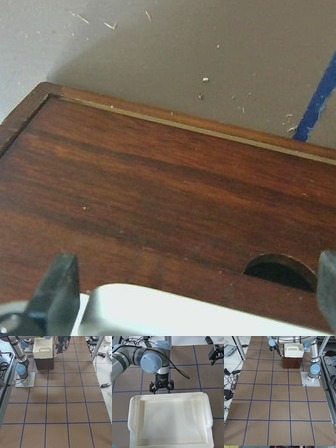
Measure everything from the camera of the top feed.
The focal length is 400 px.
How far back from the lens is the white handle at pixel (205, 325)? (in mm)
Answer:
Approximately 145 millimetres.
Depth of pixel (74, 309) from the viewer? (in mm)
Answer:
Around 138 millimetres.
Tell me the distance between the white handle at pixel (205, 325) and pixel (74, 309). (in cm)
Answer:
About 4.7 centimetres apart.
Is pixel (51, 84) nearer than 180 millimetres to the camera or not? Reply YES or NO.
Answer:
NO
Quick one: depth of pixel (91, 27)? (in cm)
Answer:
24.9 centimetres.
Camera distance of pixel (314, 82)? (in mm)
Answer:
It's about 239 millimetres away.
